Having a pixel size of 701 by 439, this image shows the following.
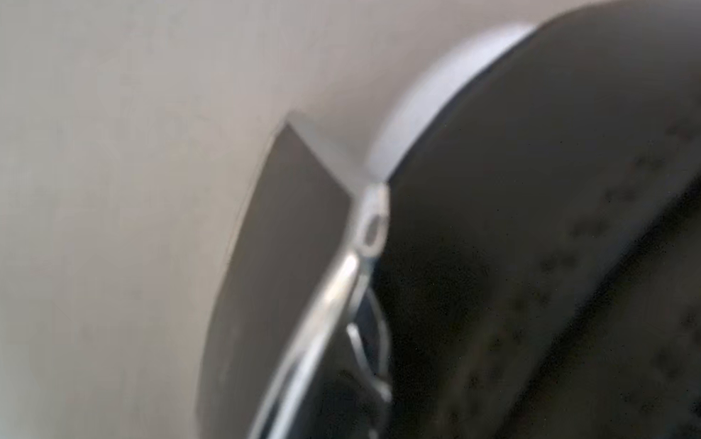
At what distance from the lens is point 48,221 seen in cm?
6.1

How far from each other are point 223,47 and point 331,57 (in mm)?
16

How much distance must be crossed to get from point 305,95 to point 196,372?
0.05 m

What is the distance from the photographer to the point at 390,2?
7.3 centimetres

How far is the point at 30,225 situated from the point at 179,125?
0.073 feet

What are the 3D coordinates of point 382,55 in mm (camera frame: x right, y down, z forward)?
(5, -24, 75)

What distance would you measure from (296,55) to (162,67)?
0.02 meters

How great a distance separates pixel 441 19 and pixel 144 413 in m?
0.08

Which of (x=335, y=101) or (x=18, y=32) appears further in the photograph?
(x=335, y=101)

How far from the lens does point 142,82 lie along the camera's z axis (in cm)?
6.1

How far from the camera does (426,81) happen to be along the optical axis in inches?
3.19

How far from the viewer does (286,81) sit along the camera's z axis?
0.07 meters

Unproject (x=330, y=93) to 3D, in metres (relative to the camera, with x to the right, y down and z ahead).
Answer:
(-0.003, -0.018, 0.073)

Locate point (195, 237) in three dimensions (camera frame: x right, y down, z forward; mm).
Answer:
(-24, 3, 72)

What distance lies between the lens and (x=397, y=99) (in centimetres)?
8.0

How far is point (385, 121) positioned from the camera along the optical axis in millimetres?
80

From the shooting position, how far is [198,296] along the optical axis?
7.5 centimetres

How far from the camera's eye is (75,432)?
2.85 inches

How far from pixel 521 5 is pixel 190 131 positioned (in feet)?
0.20
